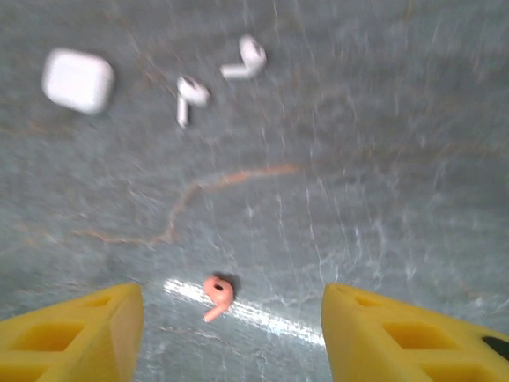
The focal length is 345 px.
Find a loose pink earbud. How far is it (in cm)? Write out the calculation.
Location: (219, 297)
Opposite edges: (218, 275), (219, 315)
Size in pixels = √((219 - 218)² + (315 - 275)²) = 40 px
Real size ≈ 2.7 cm
Distance from the camera = focal length · real size / size in pixels = 345 · 2.7 / 40 = 23.3 cm
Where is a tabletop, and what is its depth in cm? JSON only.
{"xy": [368, 181], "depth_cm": 20.6}
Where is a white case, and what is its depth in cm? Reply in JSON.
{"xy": [77, 80], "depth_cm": 26.6}
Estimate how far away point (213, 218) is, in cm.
24.0
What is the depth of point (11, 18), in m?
0.33
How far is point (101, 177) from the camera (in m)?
0.28
